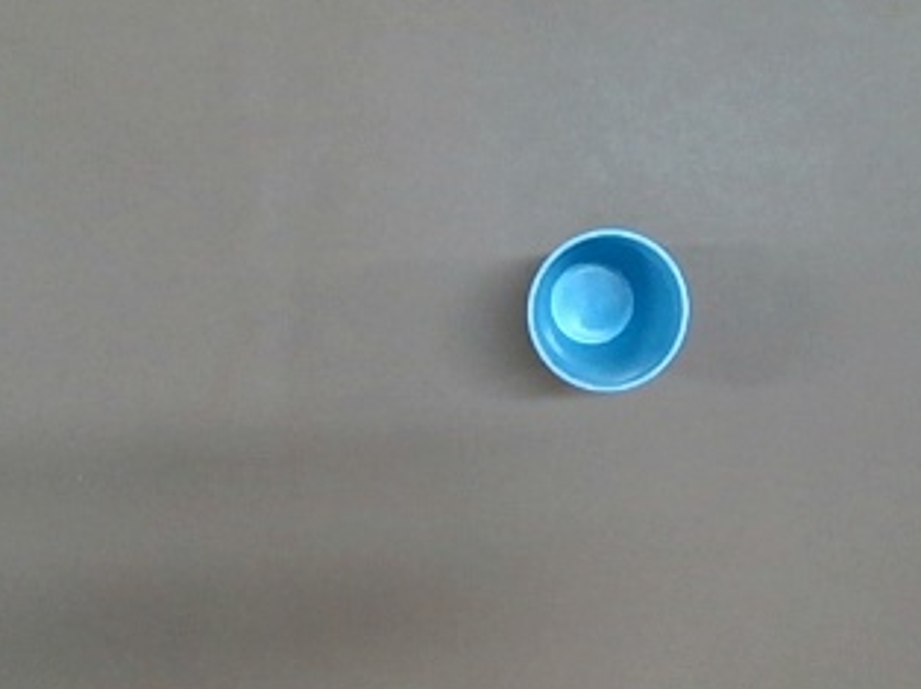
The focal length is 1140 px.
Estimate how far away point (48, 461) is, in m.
0.68
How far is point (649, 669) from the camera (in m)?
0.70
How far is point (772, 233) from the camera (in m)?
0.65
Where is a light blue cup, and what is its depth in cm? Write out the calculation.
Pixel: (608, 300)
Edge pixels: (608, 230), (608, 391)
Size in pixels = 391 - 230 = 161 px
Physical size ≈ 8.7 cm
Depth = focal length × physical size / size in pixels = 1140 × 8.7 / 161 = 61.6 cm
